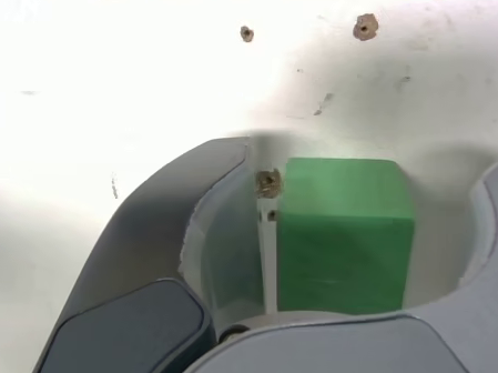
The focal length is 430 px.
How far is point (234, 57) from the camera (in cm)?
14.8
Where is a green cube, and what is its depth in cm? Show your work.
Pixel: (342, 237)
Edges: (278, 233), (413, 238)
Size in the image = sqrt((413 - 278)**2 + (238 - 233)**2) = 135 px
Physical size ~ 3.9 cm
Distance = focal length * physical size / size in the image = 430 * 3.9 / 135 = 12.4 cm
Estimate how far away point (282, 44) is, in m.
0.14
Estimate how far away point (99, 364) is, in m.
0.06
